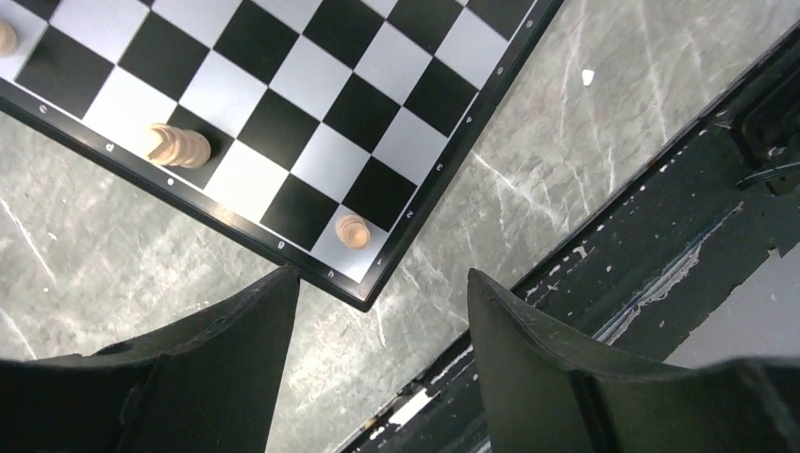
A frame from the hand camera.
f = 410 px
Question: How far in front of the end effector tip, along its axis, is the board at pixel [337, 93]? Tell me briefly.
Answer: 11.1 centimeters more.

Question: The board: left or right of the hand? Tell me briefly.
Answer: Looks like left.

